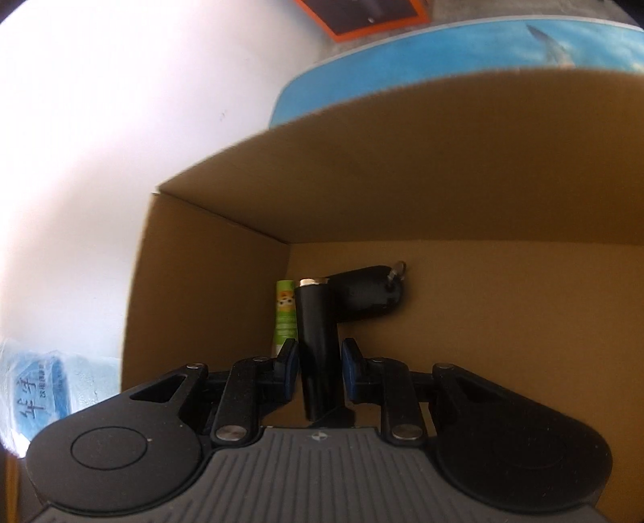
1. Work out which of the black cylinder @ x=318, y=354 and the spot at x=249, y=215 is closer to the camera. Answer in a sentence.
Of the black cylinder @ x=318, y=354 and the spot at x=249, y=215, the shallower in depth is the black cylinder @ x=318, y=354.
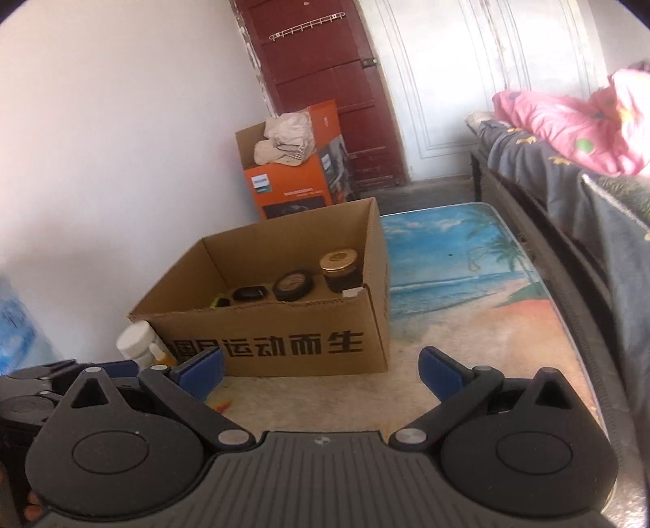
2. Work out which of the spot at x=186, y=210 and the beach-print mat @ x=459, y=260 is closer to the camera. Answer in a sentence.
Of the spot at x=186, y=210 and the beach-print mat @ x=459, y=260, the shallower in depth is the beach-print mat @ x=459, y=260.
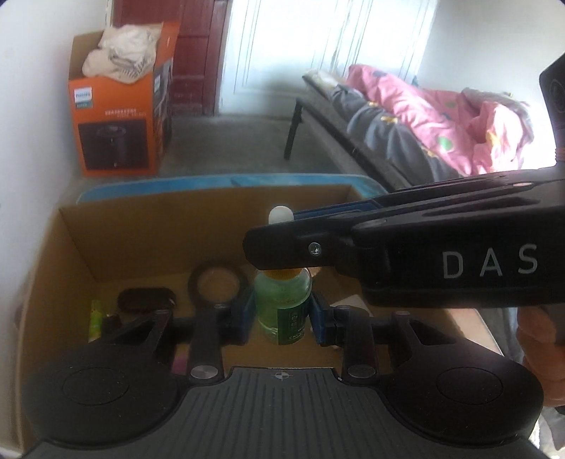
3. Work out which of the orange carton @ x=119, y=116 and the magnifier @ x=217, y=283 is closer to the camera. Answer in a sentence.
Of the orange carton @ x=119, y=116 and the magnifier @ x=217, y=283, the shallower in depth is the magnifier.
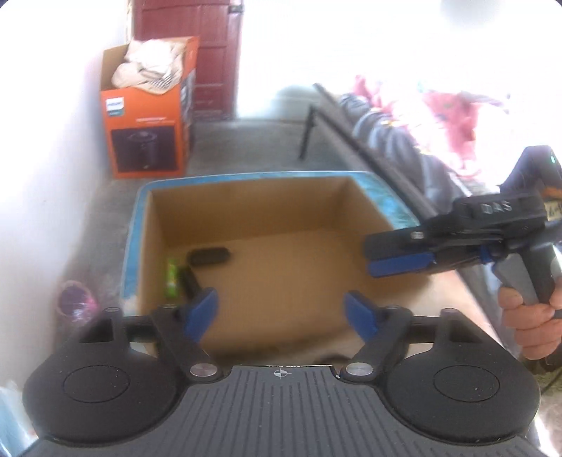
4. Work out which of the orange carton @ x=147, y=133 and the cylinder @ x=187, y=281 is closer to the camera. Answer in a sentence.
Of the orange carton @ x=147, y=133 and the cylinder @ x=187, y=281, the shallower in depth is the cylinder.
